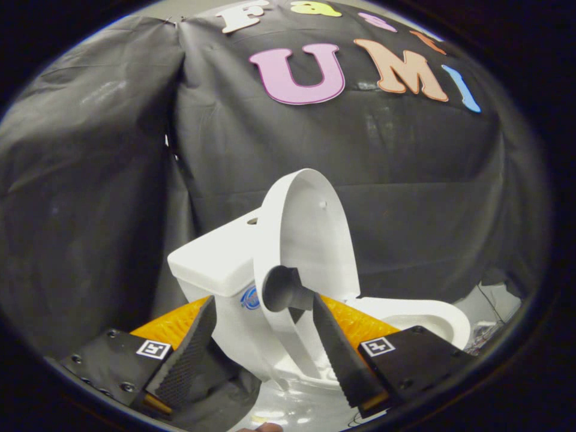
depth to the spot at pixel column 395, row 200: 61.5 cm
measured depth of the matching fiducial marker seen at column 377, row 346: 6.5 cm
nearer the camera, the spot at pixel column 185, row 236 or the spot at pixel column 212, row 204: the spot at pixel column 185, row 236
camera depth of the spot at pixel column 105, row 235: 27.8 cm
range to the spot at pixel column 113, row 282: 27.5 cm
depth order the spot at pixel column 378, row 270 vs the spot at pixel column 202, row 157 - farther: the spot at pixel column 378, row 270
